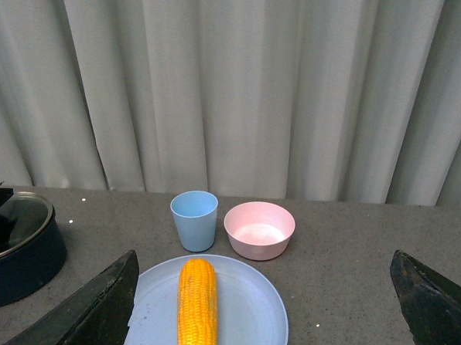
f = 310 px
gripper lateral delta to the corn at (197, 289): 54 mm left.
the corn ahead of fingertips along the gripper's axis: 200 mm.
the corn vertical displacement from TCP boresight, wrist camera: 239 mm down.
approach-axis distance from the fingertips to the plate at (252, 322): 183 mm.
